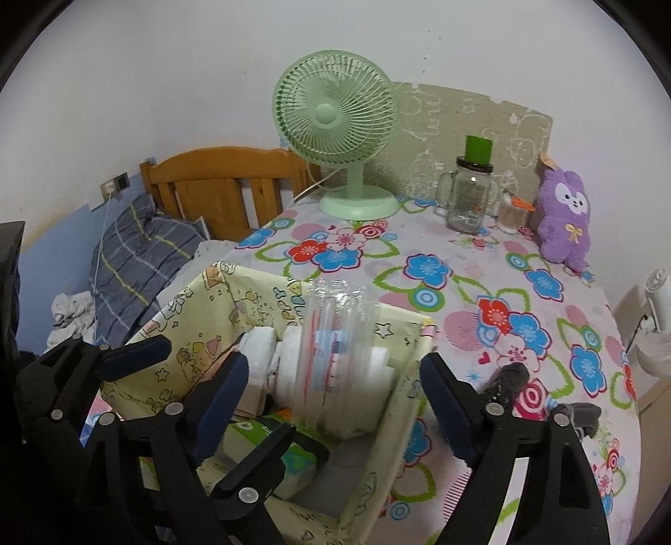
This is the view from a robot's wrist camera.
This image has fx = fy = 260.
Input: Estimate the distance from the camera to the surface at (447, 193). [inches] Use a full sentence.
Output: From the lens, the surface at (447, 193) is about 21.0 in away.
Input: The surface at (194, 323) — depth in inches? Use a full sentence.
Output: The photo places the surface at (194, 323) at a depth of 8.1 in.
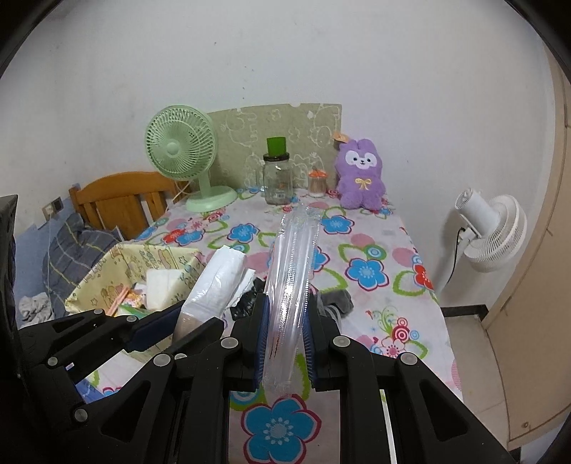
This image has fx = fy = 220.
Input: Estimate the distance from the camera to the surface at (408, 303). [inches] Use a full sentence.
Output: From the lens, the surface at (408, 303) is about 12.0 in away.
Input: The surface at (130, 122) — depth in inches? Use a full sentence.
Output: The photo places the surface at (130, 122) at a depth of 25.1 in.
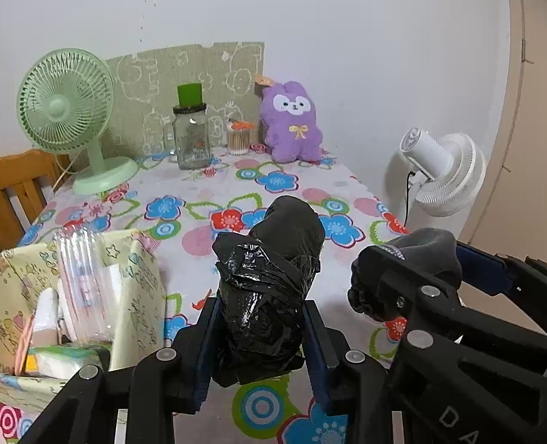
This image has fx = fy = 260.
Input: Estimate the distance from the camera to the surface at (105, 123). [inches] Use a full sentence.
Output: From the lens, the surface at (105, 123) is about 16.0 in away.
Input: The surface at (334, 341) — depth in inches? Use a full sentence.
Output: The photo places the surface at (334, 341) at a depth of 3.2 in.
